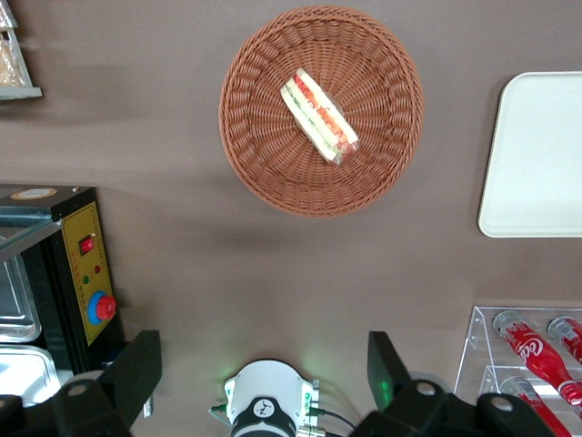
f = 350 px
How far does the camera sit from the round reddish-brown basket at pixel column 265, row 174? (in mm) 570
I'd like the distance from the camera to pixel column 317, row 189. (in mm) 585
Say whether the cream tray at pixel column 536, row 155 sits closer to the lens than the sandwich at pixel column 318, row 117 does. no
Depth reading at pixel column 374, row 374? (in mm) 136
